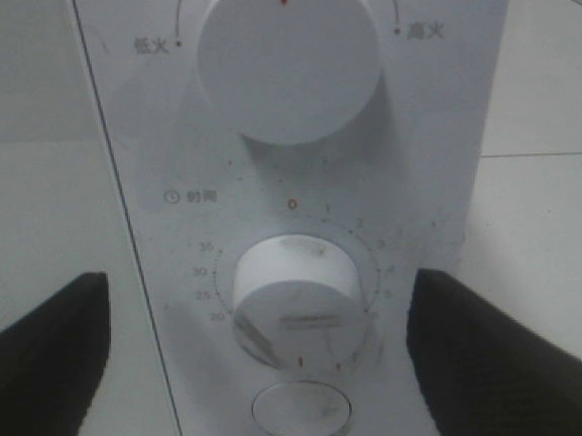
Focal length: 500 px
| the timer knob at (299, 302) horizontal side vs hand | Right. |
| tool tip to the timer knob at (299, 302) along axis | 9 mm. |
